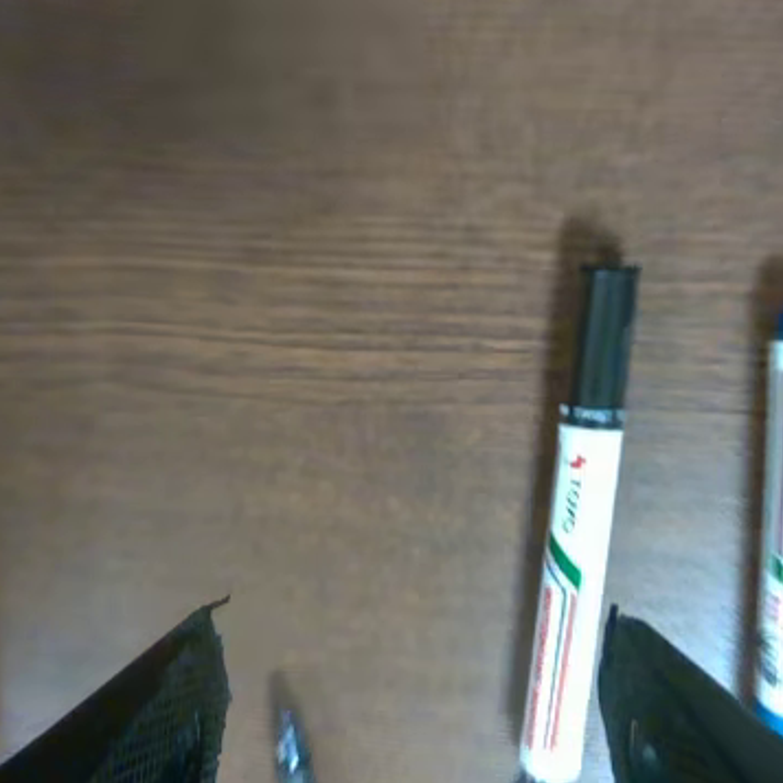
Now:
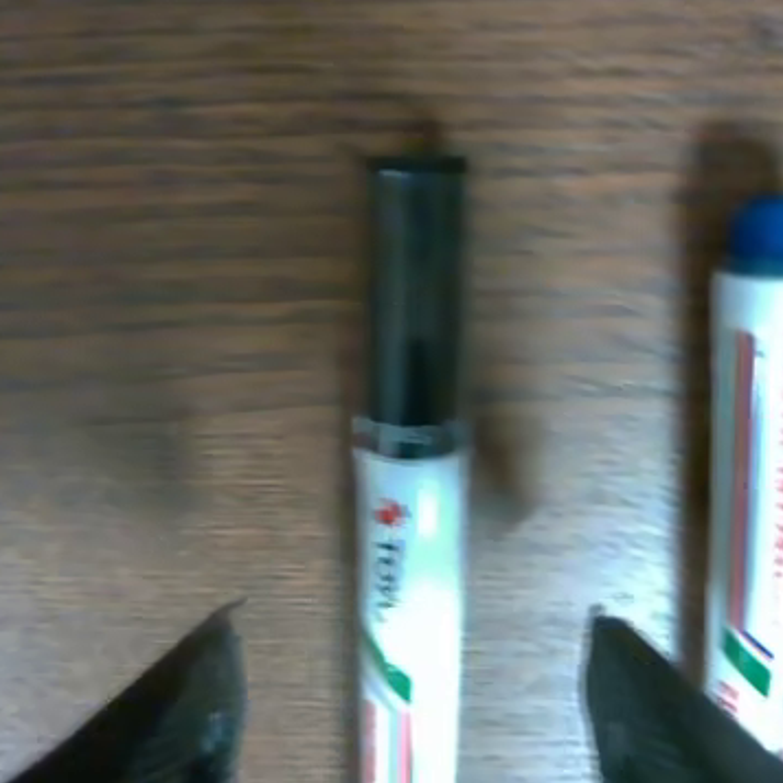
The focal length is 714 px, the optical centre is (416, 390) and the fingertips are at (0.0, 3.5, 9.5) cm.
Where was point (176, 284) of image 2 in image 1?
[458, 326]
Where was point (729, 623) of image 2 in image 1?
[778, 554]
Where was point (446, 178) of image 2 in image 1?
[629, 278]
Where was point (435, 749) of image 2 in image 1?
[589, 623]
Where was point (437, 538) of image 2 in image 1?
[605, 481]
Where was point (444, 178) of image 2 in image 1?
[628, 278]
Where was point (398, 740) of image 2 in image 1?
[566, 612]
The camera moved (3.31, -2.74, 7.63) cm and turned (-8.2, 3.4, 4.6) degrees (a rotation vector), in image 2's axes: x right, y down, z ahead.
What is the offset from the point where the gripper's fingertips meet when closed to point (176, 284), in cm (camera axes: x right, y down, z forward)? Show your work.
In image 1: (458, 326)
Lens distortion: small
With the camera's turn undone = (458, 326) rotated by (8.2, -3.4, -4.6) degrees = (406, 220)
Disparity in x = 406 - 176 = 230 px
Pixels from centre = 406 - 416 = -10 px
Depth = (focal length × move right - pixels from centre × move ahead) / disparity = (714 × 3.31 - (-10) × 7.63) / 230 = (2363.34 - (-76.3)) / 230 = 2439.64 / 230 = 10.6 cm
Right of the camera = (x - centre x) × depth / focal length = (176 - 416) × 10.6 / 714 = -3.6 cm
Down from the camera = (y - centre y) × depth / focal length = (284 - 390) × 10.6 / 714 = -1.6 cm
Offset = (right, down, depth) - fingertips = (-3.6, -1.6, 10.6) - (0.0, 3.5, 9.5) = (-3.6, -5.1, 1.1) cm
Would the fingertips close on that exact spot? no
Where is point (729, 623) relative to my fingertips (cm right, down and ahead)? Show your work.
In image 1: (778, 554)
Lens distortion: small
With the camera's turn undone = (778, 554) rotated by (8.2, -3.4, -4.6) degrees = (727, 420)
Disparity in y = 420 - 623 = -203 px
Pixels from centre = 420 - 390 = 30 px
Depth = (focal length × move down - pixels from centre × move ahead) / disparity = (714 × (-2.74) - 30 × 7.63) / (-203) = (-1956.36 - 228.9) / (-203) = -2185.26 / (-203) = 10.8 cm
Right of the camera = (x - centre x) × depth / focal length = (729 - 416) × 10.8 / 714 = 4.7 cm
Down from the camera = (y - centre y) × depth / focal length = (623 - 390) × 10.8 / 714 = 3.5 cm
Offset = (right, down, depth) - fingertips = (4.7, 3.5, 10.8) - (0.0, 3.5, 9.5) = (4.7, 0.0, 1.3) cm
Would the fingertips close on that exact spot? maybe
